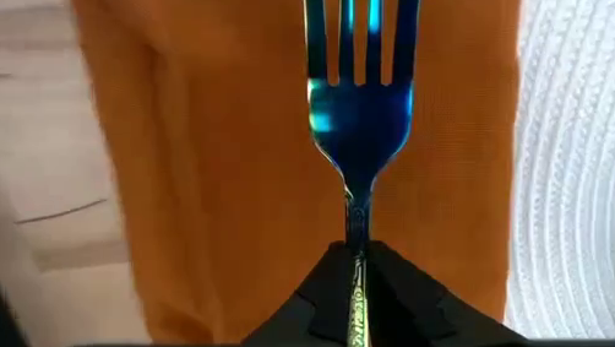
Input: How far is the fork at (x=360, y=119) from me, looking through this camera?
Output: around 9.7 cm
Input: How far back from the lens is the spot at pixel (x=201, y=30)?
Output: around 11.7 cm
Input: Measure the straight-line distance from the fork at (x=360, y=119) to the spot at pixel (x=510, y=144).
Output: around 6.4 cm
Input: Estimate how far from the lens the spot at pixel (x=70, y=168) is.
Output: around 13.6 cm
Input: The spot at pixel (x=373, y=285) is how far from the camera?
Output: around 8.4 cm
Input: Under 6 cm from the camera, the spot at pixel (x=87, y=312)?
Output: nope
